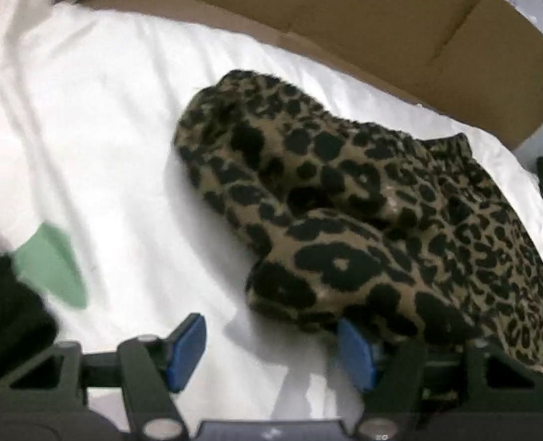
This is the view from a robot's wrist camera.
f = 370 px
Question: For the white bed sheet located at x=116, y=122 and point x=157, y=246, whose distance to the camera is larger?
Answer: white bed sheet located at x=116, y=122

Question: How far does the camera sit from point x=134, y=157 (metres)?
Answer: 0.208

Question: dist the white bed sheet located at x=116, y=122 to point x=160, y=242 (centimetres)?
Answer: 9.1

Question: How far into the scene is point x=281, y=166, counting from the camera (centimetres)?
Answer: 20.2

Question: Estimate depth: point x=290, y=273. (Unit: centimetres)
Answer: 14.2

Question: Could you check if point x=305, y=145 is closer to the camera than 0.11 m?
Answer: Nope.

